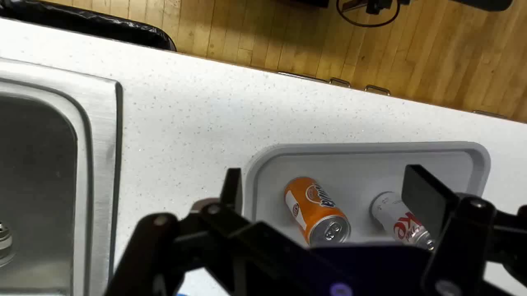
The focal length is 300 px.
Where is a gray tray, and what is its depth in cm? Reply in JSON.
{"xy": [357, 169], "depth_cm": 46.1}
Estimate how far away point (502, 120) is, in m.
0.499
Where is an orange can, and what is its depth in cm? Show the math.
Position in the image: (321, 219)
Edge pixels: (296, 222), (333, 201)
Apparent span = sqrt((333 - 296)^2 + (222 - 201)^2) = 43 px
Real span: about 5.3 cm
Depth = focal length * real span / apparent span = 300 * 5.3 / 43 = 37.0 cm
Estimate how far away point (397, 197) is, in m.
0.469
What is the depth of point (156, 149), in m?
0.382
